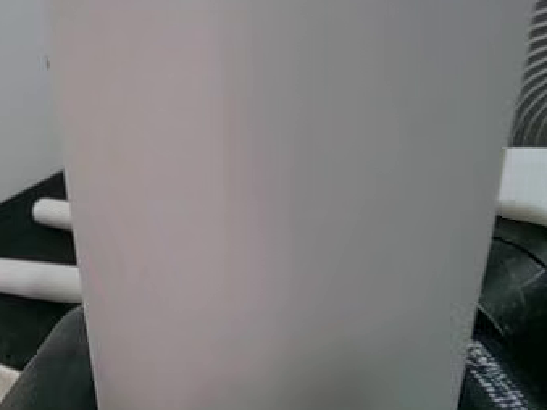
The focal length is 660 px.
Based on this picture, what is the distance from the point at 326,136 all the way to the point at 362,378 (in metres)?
0.020

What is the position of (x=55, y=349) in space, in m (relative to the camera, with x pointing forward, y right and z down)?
(0.069, -0.024, 0.016)

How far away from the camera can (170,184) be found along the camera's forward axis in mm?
52

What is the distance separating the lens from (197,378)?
53 millimetres

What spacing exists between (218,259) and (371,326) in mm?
14

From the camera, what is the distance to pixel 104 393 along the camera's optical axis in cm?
5.8

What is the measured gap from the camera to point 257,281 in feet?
0.171

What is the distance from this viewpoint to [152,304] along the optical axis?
0.053 metres

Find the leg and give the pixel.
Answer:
(289, 262)

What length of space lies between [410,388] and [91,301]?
2.9 centimetres

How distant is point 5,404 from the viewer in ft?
0.204

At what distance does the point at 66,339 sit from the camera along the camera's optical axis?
71 millimetres

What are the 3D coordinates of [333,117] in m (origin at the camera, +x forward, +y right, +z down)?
(0.054, 0.005, -0.007)

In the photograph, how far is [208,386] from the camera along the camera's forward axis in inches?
2.09
